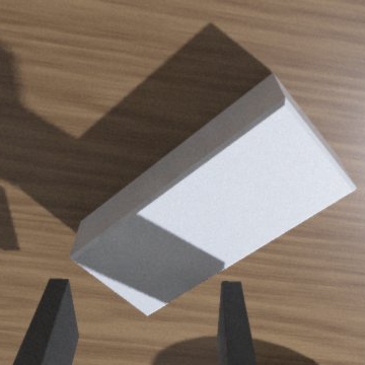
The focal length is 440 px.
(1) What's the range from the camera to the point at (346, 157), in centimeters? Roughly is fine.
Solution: Estimated at 12 centimeters.
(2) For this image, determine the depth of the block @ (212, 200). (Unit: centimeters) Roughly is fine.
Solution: I'd say 11 centimeters.
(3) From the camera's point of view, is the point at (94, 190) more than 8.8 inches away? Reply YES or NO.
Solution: NO.
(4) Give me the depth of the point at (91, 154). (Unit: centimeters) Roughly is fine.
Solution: Roughly 12 centimeters from the viewpoint.
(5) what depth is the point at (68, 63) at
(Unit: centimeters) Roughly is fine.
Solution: 11 centimeters.
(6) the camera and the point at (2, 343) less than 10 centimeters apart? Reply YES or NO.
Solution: NO.
